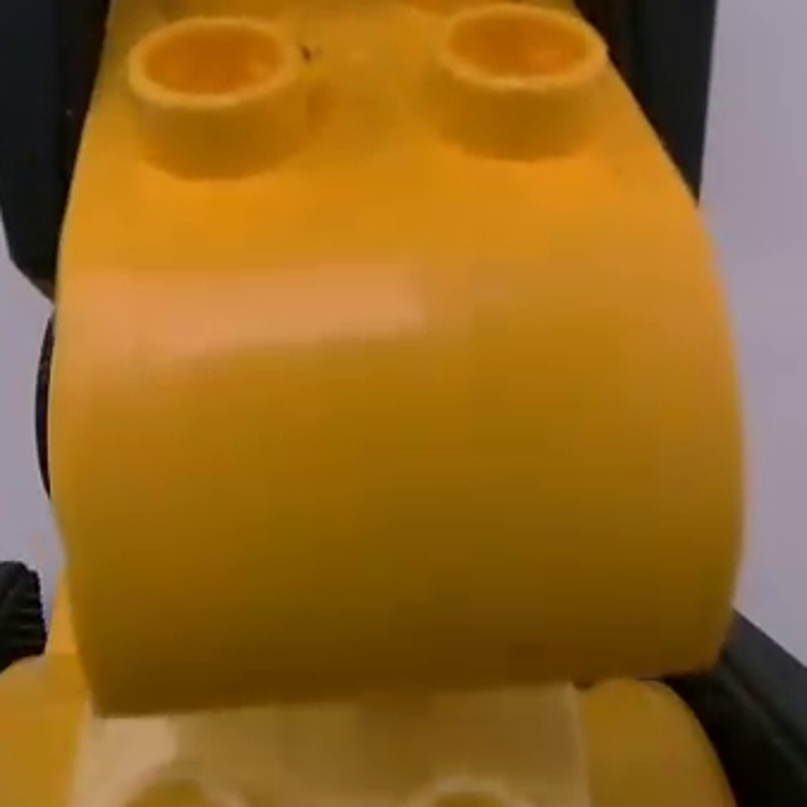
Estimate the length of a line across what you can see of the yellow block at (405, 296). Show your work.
True span ≈ 3.3 cm
Endpoints: (59, 321), (712, 274)
Span in the image = sqrt((712 - 59)^2 + (321 - 274)^2) = 655 px
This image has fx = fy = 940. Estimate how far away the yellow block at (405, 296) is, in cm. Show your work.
Distance = focal length * true span / span in the image = 940 * 3.3 / 655 = 4.7 cm
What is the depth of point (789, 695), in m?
0.061
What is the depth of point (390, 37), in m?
0.063
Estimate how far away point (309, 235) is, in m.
0.049
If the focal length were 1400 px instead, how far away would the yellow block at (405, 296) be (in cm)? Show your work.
Distance = focal length * true span / span in the image = 1400 * 3.3 / 655 = 7.1 cm
